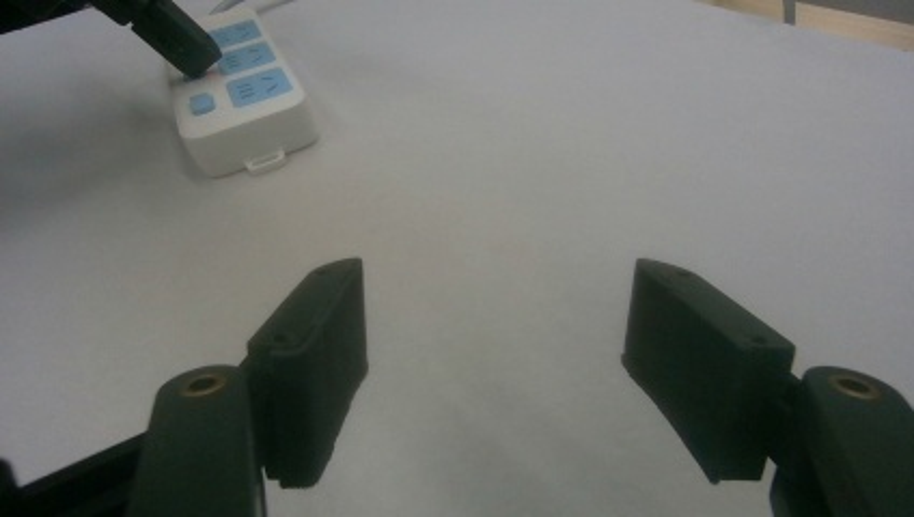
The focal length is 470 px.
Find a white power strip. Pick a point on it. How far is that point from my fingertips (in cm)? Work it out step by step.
Where the fingertips would meet: pixel (492, 294), depth: about 11.2 cm
White power strip: pixel (242, 115), depth: about 24.3 cm
Forward = object depth - fingertip depth = 24.3 - 11.2 = 13.1 cm
Right of the fingertips: about -12.0 cm
Down from the fingertips: about -8.4 cm
Straight-line distance = sqrt(forward^2 + right^2 + down^2) = sqrt(13.1^2 + (-12.0)^2 + (-8.4)^2) = 19.7 cm
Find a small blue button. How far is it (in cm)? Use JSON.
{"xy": [201, 102], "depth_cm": 25.2}
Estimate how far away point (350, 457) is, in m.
0.159
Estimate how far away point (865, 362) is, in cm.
16.8
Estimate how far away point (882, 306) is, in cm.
18.2
